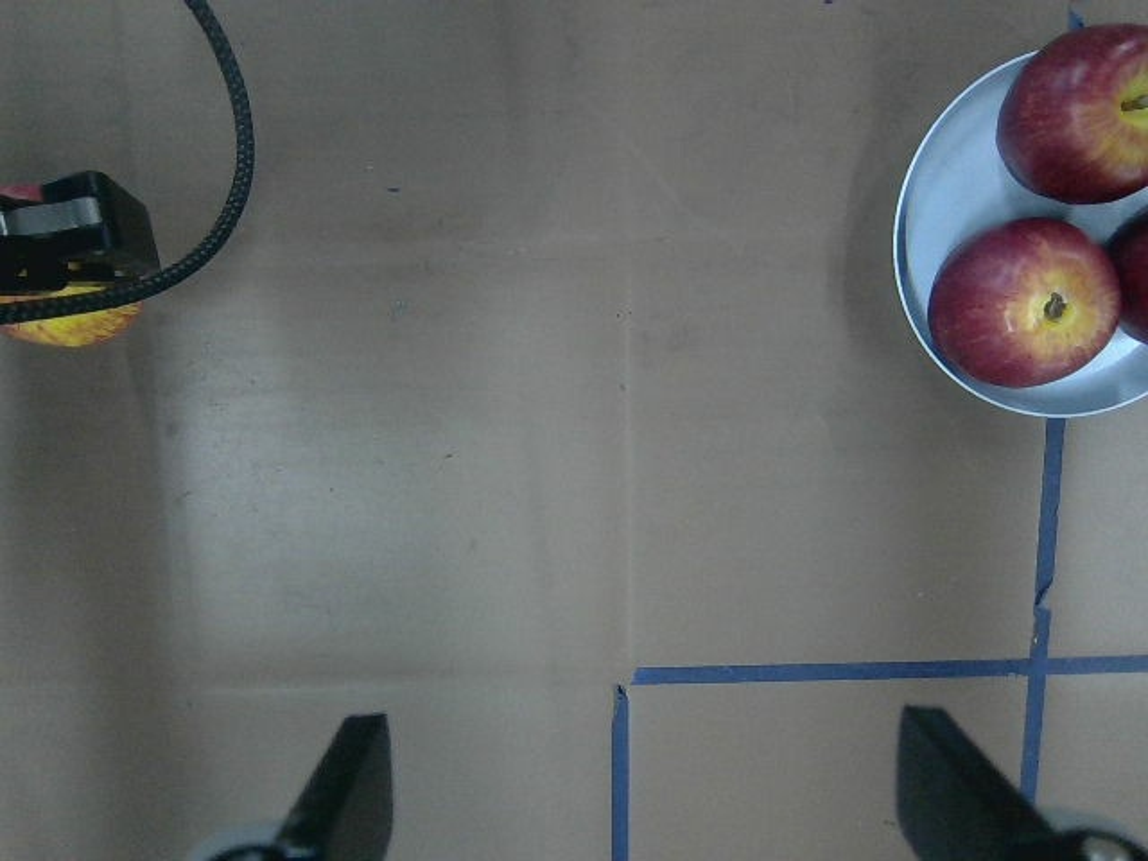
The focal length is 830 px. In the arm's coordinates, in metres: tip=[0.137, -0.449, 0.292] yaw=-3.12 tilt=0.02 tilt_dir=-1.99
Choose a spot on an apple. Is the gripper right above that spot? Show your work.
Apple: pixel (1026, 295)
Going straight down, the gripper lands at: (599, 494)
Gap right in the image ≈ 0.190 m
Gap up in the image ≈ 0.096 m
Image right, in the arm's axes = (cos(yaw), sin(yaw)) = (cos(-3.12), sin(-3.12)) = (-1.000, -0.022)
Image up, in the arm's axes = (-sin(yaw), cos(yaw)) = (0.022, -1.000)
Move = gap right * image right + gap up * image up = 0.190 * (-1.000, -0.022) + 0.096 * (0.022, -1.000) = (-0.188, -0.100) m
Target = tip + move = (0.137, -0.449) + (-0.188, -0.100) = (-0.051, -0.549) m
Length of the move = sqrt((-0.188)^2 + (-0.100)^2) = 0.213 m
Lined up (within 0.02 m)? 0.213 >= 0.02, so no
